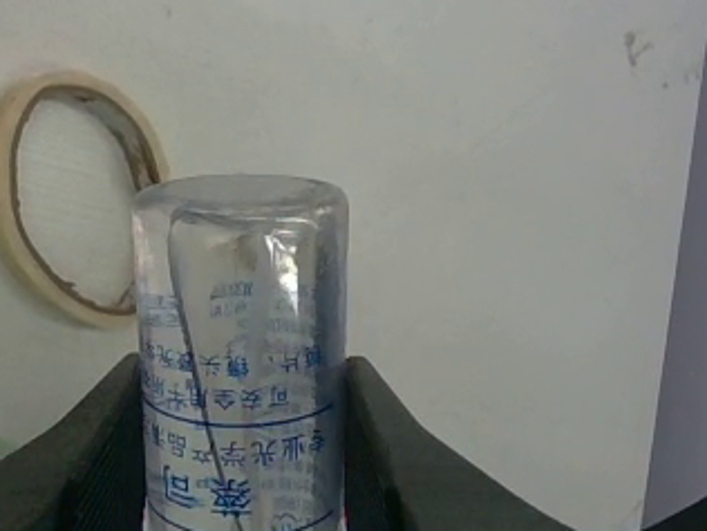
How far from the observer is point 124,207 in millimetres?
370

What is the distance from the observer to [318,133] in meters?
0.441

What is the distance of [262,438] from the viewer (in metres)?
0.123

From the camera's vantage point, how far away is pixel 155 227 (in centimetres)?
12.0

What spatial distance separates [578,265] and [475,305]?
0.106 metres

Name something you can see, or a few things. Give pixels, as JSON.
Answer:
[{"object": "clear bottle", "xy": [240, 294]}]

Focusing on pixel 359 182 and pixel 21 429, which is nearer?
pixel 21 429

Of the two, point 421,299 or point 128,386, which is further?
point 421,299

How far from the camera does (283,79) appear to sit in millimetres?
426

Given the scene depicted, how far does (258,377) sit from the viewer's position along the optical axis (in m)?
0.121

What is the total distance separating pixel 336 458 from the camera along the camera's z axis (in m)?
0.133

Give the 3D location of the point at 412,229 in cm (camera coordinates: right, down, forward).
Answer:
(3.2, -2.0, 48.9)

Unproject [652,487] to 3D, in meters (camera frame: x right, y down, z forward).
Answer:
(0.234, 0.175, 0.701)

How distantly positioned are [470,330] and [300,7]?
212mm

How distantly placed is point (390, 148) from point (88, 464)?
39.2cm

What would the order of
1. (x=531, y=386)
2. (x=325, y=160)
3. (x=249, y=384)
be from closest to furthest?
(x=249, y=384)
(x=325, y=160)
(x=531, y=386)

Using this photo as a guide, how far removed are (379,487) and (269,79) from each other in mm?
348

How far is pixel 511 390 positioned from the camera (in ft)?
1.808
